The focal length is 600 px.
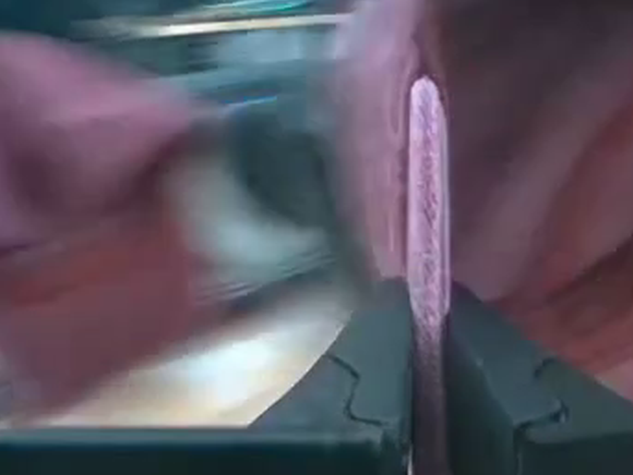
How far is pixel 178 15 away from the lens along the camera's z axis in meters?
3.549

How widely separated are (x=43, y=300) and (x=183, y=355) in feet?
0.406

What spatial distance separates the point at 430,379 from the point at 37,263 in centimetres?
36.3

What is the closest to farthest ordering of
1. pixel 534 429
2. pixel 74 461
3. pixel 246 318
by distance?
pixel 74 461, pixel 534 429, pixel 246 318

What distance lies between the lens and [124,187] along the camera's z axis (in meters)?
0.391

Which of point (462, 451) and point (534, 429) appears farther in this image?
point (462, 451)

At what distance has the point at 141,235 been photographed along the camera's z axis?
1.370ft

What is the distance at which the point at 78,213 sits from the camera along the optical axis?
1.303ft

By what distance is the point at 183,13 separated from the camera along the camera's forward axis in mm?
3556

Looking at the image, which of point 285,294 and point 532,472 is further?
point 285,294

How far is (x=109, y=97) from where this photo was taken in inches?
14.94

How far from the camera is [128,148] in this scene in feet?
1.209

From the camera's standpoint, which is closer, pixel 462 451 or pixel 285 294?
pixel 462 451

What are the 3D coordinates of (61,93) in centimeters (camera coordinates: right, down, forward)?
(-15.3, -8.8, 37.1)

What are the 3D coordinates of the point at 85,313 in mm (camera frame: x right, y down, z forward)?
(-154, 50, 419)

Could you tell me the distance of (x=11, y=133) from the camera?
365mm

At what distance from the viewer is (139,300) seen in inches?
16.96

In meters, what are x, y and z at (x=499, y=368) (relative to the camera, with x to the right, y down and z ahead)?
(0.022, 0.016, 0.071)

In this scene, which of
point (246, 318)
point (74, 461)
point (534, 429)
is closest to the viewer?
point (74, 461)

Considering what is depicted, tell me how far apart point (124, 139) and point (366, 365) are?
1.076 ft

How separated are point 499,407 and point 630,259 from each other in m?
0.122
